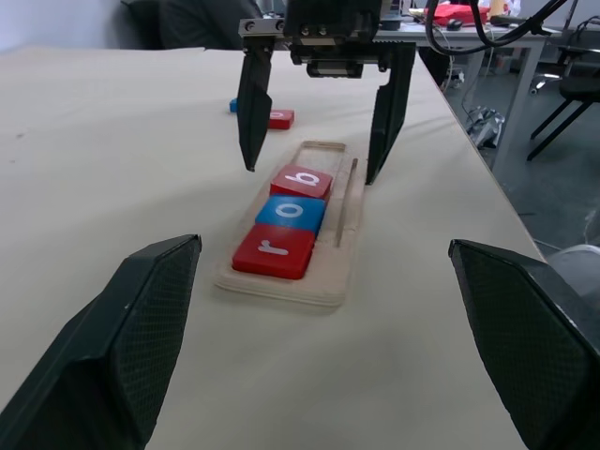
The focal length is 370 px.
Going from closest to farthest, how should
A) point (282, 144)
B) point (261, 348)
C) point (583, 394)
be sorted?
point (583, 394) → point (261, 348) → point (282, 144)

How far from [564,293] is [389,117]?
0.495 feet

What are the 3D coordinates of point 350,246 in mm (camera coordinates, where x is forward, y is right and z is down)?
(179, 24, 9)

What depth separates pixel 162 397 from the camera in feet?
0.25

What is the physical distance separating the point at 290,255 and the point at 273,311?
0.03m

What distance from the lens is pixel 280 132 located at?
33.0cm

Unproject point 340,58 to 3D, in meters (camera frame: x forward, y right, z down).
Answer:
(0.211, 0.023, -0.097)

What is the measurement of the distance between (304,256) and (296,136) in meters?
0.18

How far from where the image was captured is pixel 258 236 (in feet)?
0.58

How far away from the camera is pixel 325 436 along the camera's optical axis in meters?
0.11

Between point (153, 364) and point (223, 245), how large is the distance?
124 millimetres

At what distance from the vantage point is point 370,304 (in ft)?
0.52

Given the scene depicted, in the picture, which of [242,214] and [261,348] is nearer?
[261,348]

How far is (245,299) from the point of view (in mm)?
159

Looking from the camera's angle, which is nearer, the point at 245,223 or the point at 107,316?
the point at 107,316

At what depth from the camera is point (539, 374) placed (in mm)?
66

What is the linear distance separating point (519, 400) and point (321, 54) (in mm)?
194

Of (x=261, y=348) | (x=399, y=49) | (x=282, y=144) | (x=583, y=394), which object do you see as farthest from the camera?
(x=282, y=144)

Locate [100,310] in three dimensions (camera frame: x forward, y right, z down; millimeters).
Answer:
(62, -34, 14)

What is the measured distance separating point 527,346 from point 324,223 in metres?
0.13

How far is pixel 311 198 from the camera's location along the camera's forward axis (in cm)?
20.7

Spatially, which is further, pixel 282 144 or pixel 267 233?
pixel 282 144

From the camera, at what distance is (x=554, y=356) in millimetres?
62
